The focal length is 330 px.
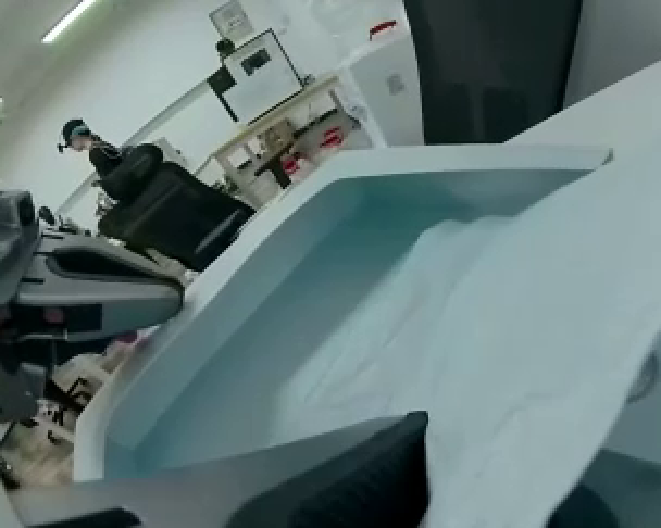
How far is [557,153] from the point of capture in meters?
0.131

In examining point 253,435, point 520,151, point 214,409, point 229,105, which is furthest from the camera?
point 229,105

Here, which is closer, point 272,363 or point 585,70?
point 272,363

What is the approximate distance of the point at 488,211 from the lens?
0.603 feet

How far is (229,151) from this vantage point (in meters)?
2.198

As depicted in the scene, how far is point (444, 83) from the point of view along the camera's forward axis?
2.125ft

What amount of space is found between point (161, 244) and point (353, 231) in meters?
1.567

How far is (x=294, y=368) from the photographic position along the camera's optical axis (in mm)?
209

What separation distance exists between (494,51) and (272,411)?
23.85 inches

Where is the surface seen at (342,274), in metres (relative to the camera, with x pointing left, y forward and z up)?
(-0.008, 0.233, -0.008)

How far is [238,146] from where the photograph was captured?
216.6cm

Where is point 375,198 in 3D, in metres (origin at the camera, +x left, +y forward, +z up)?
(-0.032, 0.247, 0.050)

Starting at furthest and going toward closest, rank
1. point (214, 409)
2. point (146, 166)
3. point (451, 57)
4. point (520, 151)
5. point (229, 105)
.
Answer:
point (229, 105)
point (146, 166)
point (451, 57)
point (214, 409)
point (520, 151)

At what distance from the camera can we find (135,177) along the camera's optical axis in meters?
1.531

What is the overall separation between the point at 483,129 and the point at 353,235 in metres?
0.492

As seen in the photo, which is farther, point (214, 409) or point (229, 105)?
point (229, 105)

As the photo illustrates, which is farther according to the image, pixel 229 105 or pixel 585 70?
pixel 229 105

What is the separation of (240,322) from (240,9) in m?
5.994

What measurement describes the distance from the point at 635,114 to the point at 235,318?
0.380m

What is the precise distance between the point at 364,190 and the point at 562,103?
359 millimetres

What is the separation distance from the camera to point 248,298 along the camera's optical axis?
24.4 centimetres

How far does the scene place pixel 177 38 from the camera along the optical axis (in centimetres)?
459.0

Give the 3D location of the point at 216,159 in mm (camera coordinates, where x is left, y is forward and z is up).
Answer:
(780, 2212, 682)
